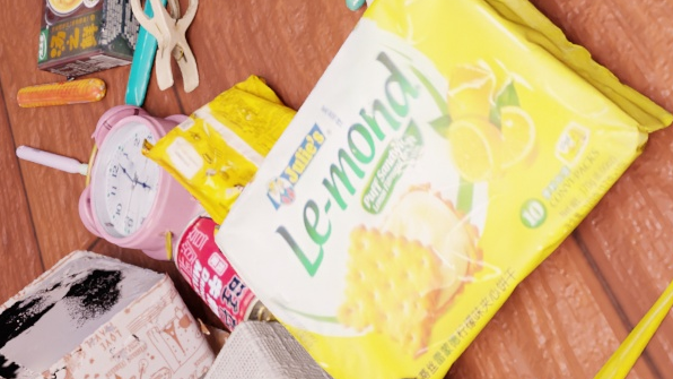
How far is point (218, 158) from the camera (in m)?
0.687
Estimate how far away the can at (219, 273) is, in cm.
70.6
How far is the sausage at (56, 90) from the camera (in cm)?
99.2
